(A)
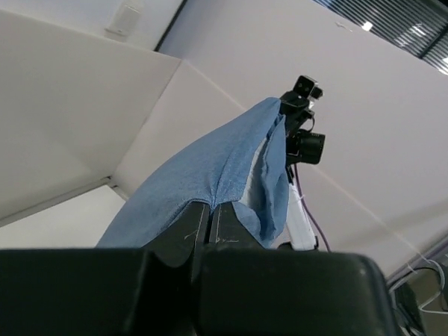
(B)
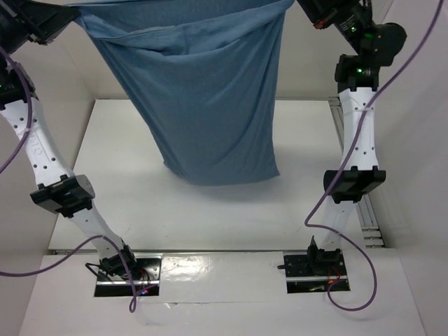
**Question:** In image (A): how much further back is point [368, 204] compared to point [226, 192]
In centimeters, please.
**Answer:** 81.0 cm

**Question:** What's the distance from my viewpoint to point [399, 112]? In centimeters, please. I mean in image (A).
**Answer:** 83.8 cm

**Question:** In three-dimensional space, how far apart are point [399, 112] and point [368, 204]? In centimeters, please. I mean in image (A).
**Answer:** 29.6 cm

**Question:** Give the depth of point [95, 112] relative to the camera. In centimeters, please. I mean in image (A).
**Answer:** 77.7 cm

